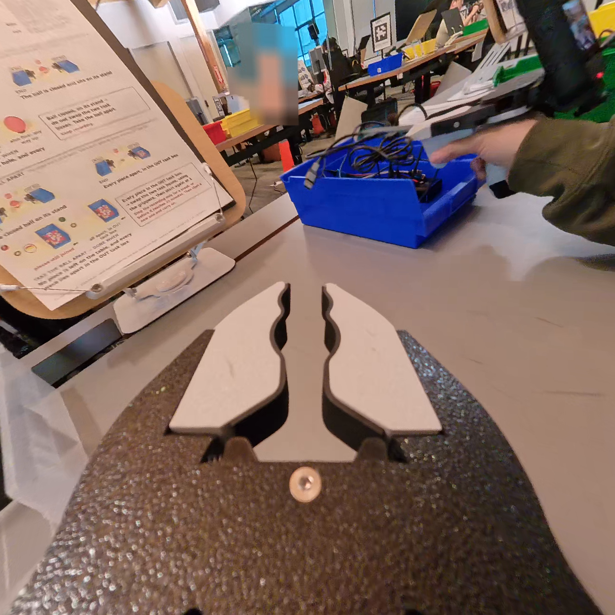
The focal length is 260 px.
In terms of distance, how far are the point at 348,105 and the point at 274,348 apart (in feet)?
12.168

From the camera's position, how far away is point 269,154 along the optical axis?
446.0 centimetres

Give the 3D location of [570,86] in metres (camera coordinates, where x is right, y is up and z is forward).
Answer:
(0.237, 0.199, 0.232)

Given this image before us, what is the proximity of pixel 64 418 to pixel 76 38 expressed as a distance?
496mm

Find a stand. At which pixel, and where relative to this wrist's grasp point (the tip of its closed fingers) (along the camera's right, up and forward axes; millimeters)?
(100, 150), offset (-279, 201, 204)

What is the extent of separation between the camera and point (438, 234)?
1.266 ft

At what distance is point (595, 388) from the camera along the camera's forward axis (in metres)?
0.190

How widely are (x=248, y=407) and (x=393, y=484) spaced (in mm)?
37

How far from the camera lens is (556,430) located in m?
0.178

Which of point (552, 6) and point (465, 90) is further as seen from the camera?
point (465, 90)

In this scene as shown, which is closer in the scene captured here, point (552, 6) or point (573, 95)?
point (552, 6)

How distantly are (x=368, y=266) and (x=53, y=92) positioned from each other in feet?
1.538

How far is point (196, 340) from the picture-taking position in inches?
3.48

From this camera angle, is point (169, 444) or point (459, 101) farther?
point (459, 101)

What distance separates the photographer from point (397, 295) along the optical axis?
318 millimetres

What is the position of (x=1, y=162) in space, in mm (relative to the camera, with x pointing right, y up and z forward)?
(-357, 169, 301)

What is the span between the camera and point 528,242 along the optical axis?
0.320m

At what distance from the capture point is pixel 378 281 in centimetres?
34.6
